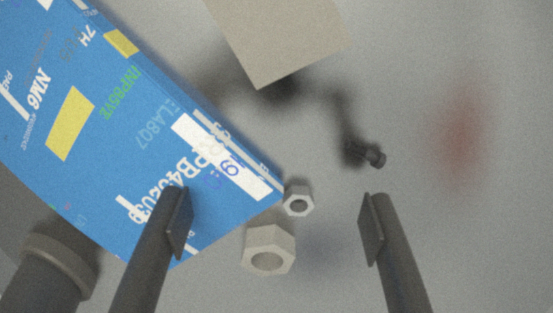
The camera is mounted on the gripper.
Question: How distant is the book near <109, 128> from the spot at pixel <97, 145>?
Answer: 1.6 centimeters

Question: Find the distance between the bolt near <366, 154> and the camera.
Answer: 14.3 centimeters

Question: Measure the straight-line distance from the nut near <300, 206> to the bolt near <366, 154>.
Answer: 5.0 centimeters

Question: what is distance of the block near <278, 30> to the camera
Answer: 8.5 centimeters

Question: Tell me which of the nut near <300, 206> and the book near <109, 128> sits nearer to the lens.
Answer: the book

Question: What's the depth of the spot at pixel <435, 23> in this frame?
Answer: 11.2 centimeters

Question: the depth at the spot at pixel <541, 43>?
Answer: 10.9 centimeters

Question: I'm trying to figure out if the spot at pixel <54, 131> or the spot at pixel <130, 248> is closer to the camera. Which?
Answer: the spot at pixel <54, 131>

